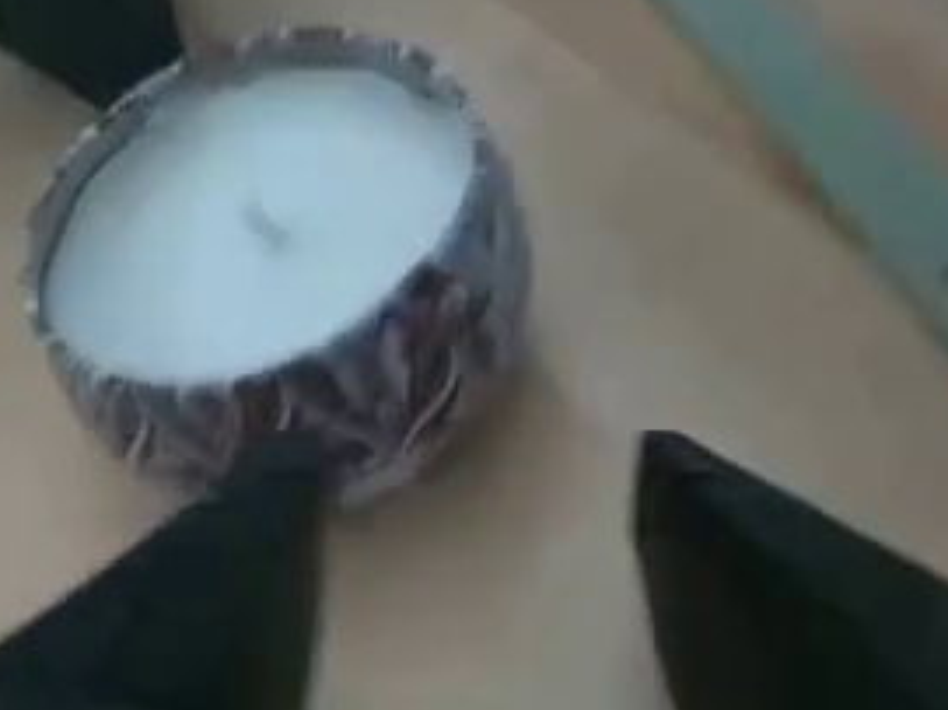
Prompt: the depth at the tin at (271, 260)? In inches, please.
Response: Close to 5.1 in.

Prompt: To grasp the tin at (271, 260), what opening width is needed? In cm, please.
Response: It measures about 5.6 cm.

